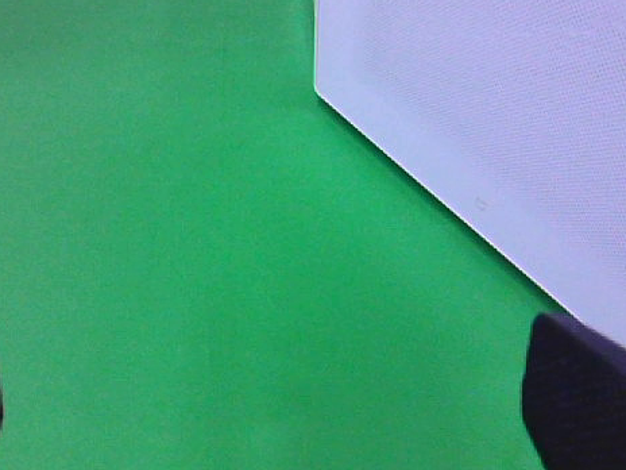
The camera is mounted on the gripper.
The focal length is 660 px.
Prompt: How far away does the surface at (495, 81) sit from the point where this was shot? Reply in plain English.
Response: It's about 379 millimeters away.

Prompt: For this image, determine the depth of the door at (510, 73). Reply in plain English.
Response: Close to 367 millimeters.

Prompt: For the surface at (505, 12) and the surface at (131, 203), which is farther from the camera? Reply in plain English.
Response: My answer is the surface at (131, 203).

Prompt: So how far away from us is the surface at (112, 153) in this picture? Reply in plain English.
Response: I'd say 524 millimeters.

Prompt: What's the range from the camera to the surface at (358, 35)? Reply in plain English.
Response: That's 470 millimeters.

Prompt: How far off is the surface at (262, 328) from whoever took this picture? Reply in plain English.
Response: The camera is 419 millimeters from the surface at (262, 328).

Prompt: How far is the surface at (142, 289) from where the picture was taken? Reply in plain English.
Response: 438 millimeters, roughly.

